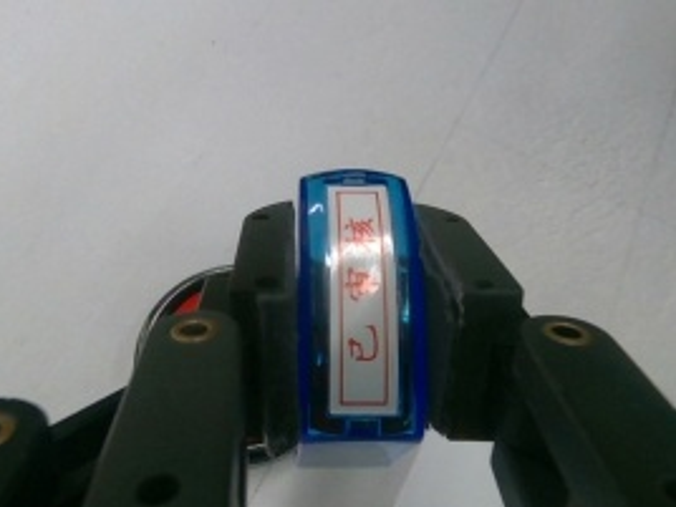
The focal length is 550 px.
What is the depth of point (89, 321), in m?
0.19
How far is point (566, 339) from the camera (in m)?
0.08
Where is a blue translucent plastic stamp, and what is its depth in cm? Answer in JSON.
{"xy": [361, 382], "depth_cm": 9.4}
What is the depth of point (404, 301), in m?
0.10
